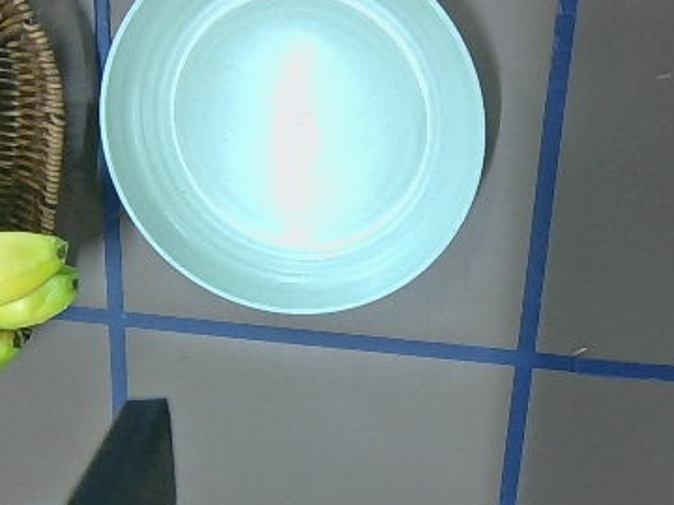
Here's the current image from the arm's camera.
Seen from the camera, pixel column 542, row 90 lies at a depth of 0.434m.
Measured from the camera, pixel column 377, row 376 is 0.509m away.
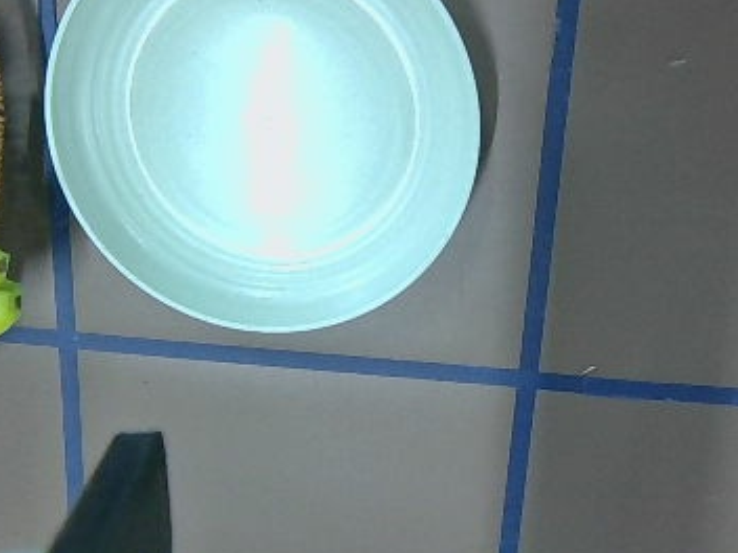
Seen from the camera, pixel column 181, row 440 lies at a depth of 0.530m.
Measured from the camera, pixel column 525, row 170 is 0.453m away.
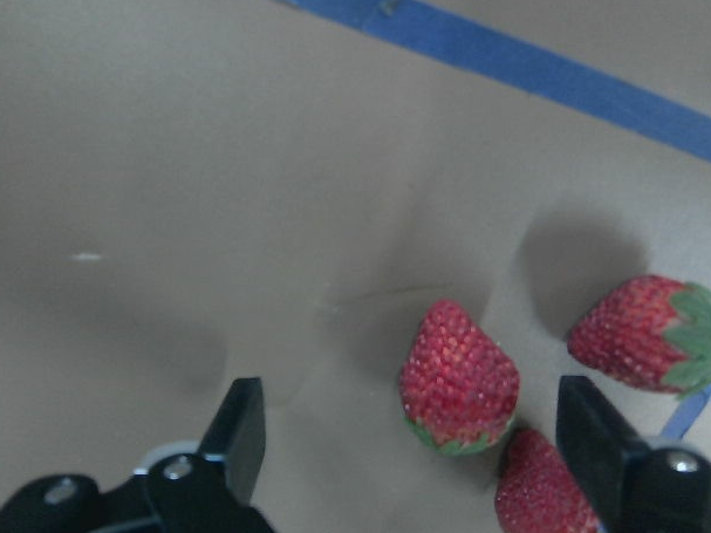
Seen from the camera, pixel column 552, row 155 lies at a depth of 0.136m.
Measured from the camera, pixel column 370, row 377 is 0.158m away.
